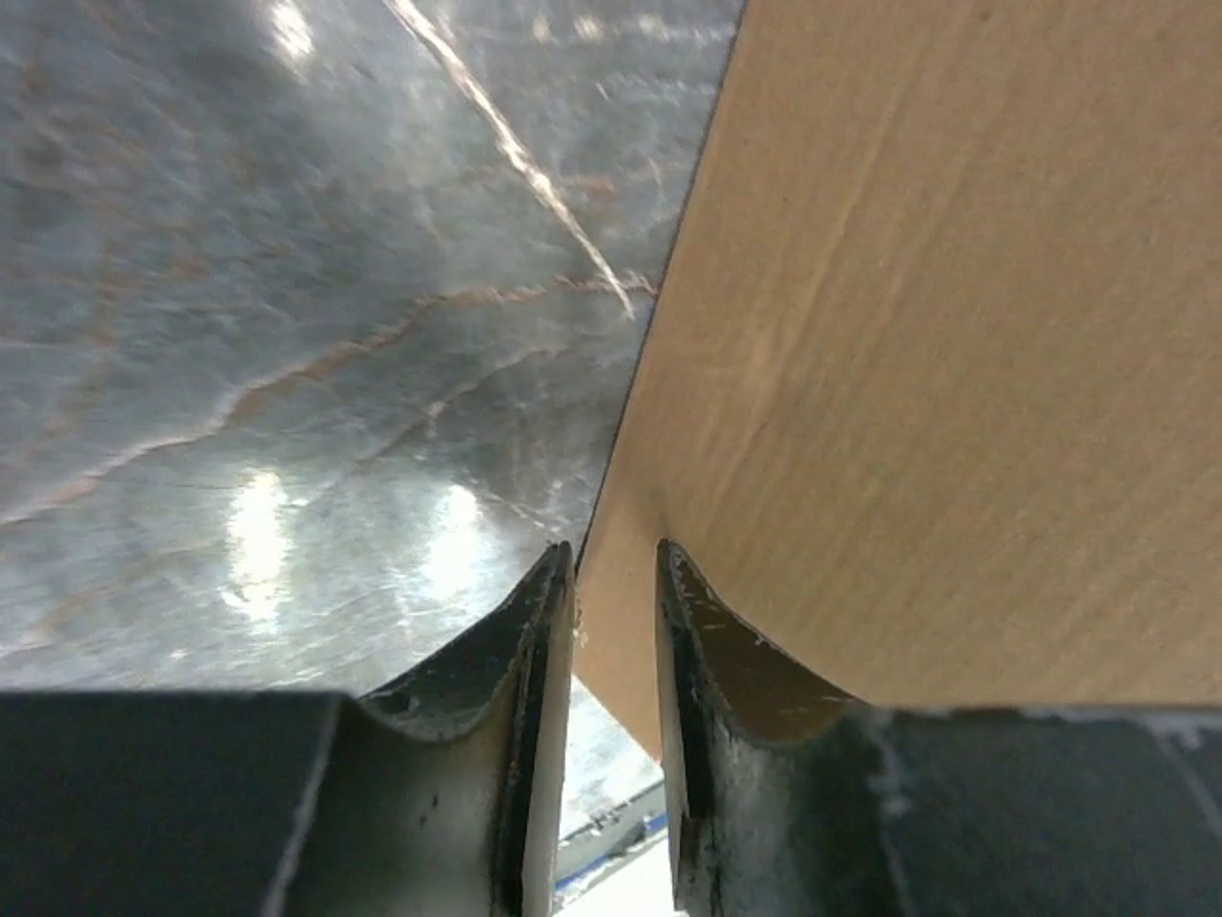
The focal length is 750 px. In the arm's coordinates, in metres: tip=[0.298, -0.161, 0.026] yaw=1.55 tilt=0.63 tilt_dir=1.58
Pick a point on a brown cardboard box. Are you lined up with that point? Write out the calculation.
Brown cardboard box: at (923, 425)
Going straight down, the gripper lands at: (556, 496)
Error right in the picture ≈ 0.034 m
Error up in the picture ≈ 0.045 m
Picture right, in the arm's axes = (cos(yaw), sin(yaw)) = (cos(1.55), sin(1.55)) = (0.021, 1.000)
Picture up, in the arm's axes = (-sin(yaw), cos(yaw)) = (-1.000, 0.021)
Move = error right · picture right + error up · picture up = 0.034 · (0.021, 1.000) + 0.045 · (-1.000, 0.021) = (-0.044, 0.035) m
New position = tip + move = (0.298, -0.161) + (-0.044, 0.035) = (0.254, -0.126) m
Length of the move = √((-0.044)² + 0.035²) = 0.056 m
Lined up (within 0.02 m)? 0.056 ≥ 0.02, so no
